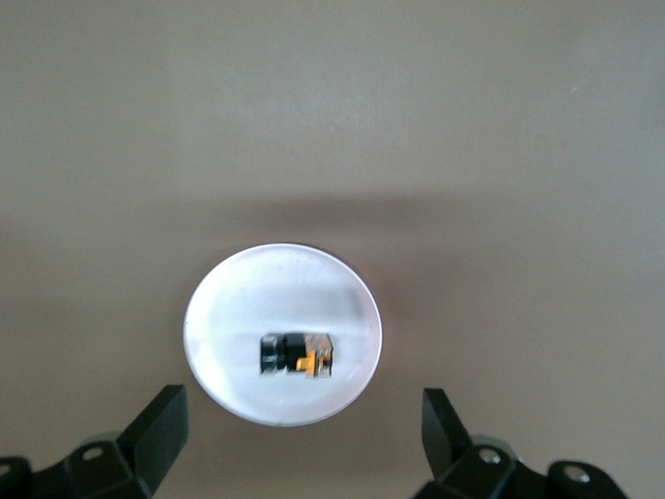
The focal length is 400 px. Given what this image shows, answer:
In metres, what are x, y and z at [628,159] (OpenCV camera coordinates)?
(0.269, -0.084, 0.366)

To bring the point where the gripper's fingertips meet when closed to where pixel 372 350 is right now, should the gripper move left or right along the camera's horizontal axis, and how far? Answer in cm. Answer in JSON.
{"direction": "right", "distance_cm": 4.7}

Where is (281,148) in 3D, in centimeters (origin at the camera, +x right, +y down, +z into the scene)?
(-4.8, -9.2, 35.7)

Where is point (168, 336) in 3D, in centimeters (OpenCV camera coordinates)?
(-16.4, 8.4, 39.6)

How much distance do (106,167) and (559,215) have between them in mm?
419

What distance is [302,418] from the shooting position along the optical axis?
0.40 meters

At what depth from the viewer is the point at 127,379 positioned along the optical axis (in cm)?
40.5

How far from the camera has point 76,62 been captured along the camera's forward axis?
0.34 m

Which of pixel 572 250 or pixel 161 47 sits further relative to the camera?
pixel 572 250

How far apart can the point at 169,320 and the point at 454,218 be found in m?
0.29

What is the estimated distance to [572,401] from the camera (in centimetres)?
42.2

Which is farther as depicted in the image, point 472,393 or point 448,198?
point 472,393

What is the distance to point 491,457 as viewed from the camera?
4.04 inches

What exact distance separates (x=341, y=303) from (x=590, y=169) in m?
0.26

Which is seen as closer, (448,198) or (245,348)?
(448,198)

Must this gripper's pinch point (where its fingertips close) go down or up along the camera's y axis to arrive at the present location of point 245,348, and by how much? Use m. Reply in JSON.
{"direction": "down", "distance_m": 0.037}

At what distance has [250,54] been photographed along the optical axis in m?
0.34

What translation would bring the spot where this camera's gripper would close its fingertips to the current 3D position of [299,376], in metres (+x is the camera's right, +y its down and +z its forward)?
(-0.025, 0.066, 0.241)

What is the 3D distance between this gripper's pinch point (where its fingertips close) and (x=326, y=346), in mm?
211

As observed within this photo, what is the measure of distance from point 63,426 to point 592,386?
1.823 ft

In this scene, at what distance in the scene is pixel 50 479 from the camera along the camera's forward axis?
102 mm

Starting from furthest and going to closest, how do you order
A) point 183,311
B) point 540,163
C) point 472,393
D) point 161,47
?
point 472,393
point 183,311
point 540,163
point 161,47

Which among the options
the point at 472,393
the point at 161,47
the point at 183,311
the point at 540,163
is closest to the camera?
the point at 161,47

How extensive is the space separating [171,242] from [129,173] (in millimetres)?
72

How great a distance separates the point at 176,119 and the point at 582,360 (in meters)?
0.46

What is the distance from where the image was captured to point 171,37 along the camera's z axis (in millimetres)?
335

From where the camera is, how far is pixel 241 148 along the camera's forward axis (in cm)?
35.6
